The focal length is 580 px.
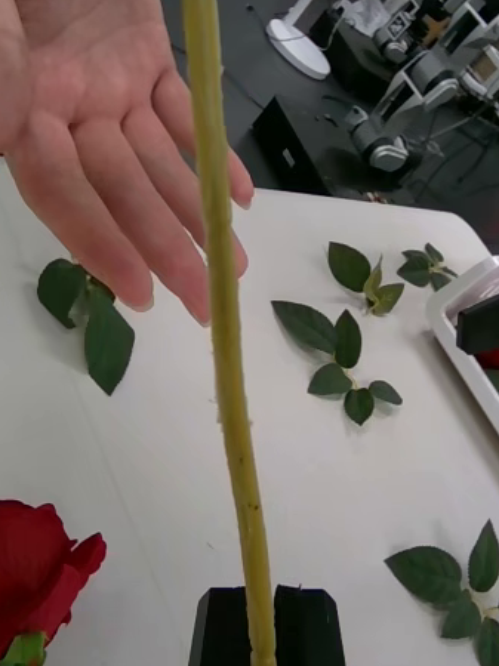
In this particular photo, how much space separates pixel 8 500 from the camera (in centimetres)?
26.5

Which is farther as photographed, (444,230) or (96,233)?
(444,230)

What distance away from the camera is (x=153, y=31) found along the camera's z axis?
0.755 ft

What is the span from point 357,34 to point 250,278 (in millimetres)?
3970

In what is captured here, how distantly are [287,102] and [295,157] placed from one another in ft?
1.04

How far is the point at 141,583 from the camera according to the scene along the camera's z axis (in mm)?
337

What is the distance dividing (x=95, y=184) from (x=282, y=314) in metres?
0.35

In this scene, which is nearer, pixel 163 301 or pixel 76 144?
pixel 76 144

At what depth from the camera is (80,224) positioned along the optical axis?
0.20 m

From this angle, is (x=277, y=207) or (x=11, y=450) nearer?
(x=11, y=450)

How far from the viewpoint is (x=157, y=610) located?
1.095 feet

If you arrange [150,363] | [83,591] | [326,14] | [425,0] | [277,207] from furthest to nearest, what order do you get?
[326,14]
[425,0]
[277,207]
[150,363]
[83,591]

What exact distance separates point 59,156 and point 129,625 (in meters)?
0.25

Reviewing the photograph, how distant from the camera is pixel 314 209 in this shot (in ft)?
2.39

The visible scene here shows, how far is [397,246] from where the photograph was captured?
82.2 cm

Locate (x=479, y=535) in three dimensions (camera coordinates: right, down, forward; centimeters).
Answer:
(20.7, 18.2, 51.9)

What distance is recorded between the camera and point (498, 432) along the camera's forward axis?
0.65 m

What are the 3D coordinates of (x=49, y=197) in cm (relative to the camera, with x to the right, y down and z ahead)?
(-6.9, -4.7, 20.1)

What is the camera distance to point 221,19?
10.168 feet

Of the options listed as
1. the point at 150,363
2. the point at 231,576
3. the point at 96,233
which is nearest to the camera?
the point at 96,233

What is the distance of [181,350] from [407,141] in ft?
8.23

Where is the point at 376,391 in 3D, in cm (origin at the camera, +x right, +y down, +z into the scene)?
(12.4, 5.7, 56.4)

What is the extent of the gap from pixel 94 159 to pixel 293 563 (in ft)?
1.01
